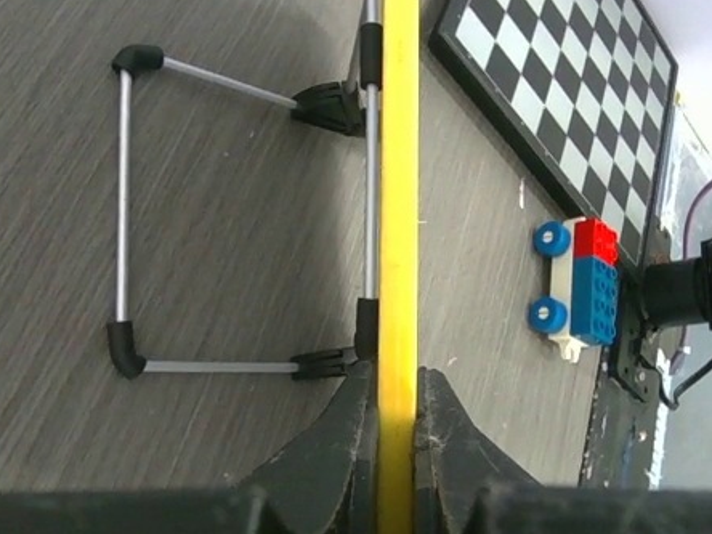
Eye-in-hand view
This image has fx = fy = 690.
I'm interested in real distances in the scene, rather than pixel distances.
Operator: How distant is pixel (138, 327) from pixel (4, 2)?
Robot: 150mm.
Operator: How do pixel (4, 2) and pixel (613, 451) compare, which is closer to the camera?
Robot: Pixel (4, 2).
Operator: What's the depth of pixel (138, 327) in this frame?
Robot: 322mm.
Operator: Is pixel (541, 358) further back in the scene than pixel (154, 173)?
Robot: Yes.
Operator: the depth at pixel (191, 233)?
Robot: 348mm.
